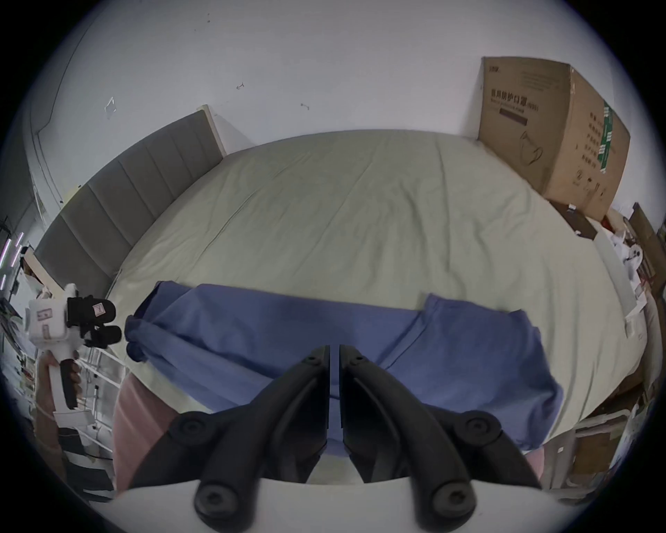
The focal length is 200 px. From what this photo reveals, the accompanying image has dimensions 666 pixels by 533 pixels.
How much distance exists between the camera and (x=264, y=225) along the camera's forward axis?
39.3 cm

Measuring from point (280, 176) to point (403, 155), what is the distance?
396mm

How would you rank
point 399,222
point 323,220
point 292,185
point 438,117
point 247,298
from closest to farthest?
1. point 247,298
2. point 399,222
3. point 323,220
4. point 292,185
5. point 438,117

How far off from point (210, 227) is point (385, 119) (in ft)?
3.054

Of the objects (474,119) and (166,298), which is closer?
(166,298)

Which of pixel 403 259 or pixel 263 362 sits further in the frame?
pixel 403 259

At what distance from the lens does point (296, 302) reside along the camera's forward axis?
260 millimetres

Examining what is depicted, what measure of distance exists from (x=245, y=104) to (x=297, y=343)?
1212 millimetres

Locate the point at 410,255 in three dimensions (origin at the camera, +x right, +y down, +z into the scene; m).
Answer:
(0.119, -0.018, 0.289)

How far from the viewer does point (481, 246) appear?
27.7 cm

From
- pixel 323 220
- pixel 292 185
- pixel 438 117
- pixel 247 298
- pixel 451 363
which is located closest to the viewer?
pixel 451 363

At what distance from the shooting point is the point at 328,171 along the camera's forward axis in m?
0.517

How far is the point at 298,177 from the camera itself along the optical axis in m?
0.520

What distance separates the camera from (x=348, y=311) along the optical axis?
24.0 centimetres

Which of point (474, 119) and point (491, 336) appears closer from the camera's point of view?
point (491, 336)

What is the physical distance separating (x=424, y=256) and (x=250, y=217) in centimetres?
37.5

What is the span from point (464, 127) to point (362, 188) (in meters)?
0.876

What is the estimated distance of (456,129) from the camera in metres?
0.732

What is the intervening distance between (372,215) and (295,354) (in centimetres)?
27.6

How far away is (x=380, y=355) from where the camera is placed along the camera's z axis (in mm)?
195

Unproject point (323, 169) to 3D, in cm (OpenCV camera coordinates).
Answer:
(-2.9, -28.8, 53.5)

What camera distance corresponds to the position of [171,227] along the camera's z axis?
1.652 ft

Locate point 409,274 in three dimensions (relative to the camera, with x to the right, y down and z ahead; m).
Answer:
(0.109, 0.011, 0.268)
